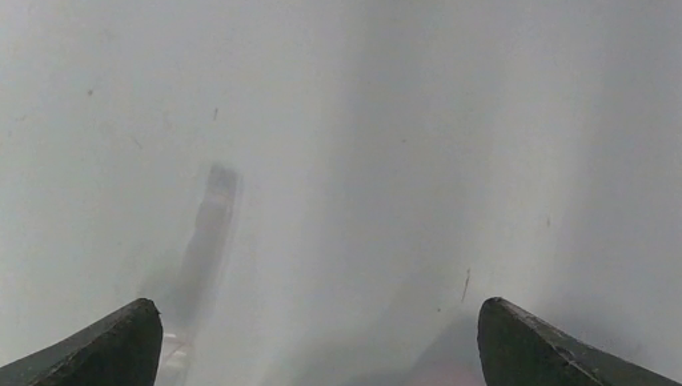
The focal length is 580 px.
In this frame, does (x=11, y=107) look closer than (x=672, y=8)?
Yes

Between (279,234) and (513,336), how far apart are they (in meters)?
0.336

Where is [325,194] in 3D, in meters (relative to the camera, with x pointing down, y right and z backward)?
(0.002, -0.012, -0.455)

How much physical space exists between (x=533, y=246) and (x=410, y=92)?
158mm

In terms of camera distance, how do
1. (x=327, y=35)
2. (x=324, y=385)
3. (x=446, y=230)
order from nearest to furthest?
(x=324, y=385)
(x=446, y=230)
(x=327, y=35)

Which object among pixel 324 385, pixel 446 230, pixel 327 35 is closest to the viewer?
pixel 324 385

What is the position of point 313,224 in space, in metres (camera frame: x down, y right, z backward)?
(0.025, -0.022, -0.449)

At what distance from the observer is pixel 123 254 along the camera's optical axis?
43.7 cm

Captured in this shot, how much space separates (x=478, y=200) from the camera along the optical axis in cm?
46.0

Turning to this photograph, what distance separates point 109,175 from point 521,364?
0.404m

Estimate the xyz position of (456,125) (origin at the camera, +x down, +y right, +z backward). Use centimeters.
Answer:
(-5.4, 9.3, -47.4)

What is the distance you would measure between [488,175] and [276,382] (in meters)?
0.232

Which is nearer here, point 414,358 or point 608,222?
point 414,358

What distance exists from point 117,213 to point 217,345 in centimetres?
13.0

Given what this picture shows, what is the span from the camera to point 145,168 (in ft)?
1.489

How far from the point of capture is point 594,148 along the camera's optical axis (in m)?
0.475

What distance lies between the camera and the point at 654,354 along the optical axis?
0.438 metres

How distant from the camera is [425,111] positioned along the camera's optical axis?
1.560 ft

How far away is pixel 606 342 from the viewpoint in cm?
43.8

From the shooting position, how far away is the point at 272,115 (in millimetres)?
469

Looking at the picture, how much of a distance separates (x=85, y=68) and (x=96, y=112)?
0.130 feet

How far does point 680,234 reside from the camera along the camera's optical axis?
461 millimetres

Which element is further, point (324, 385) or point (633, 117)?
point (633, 117)
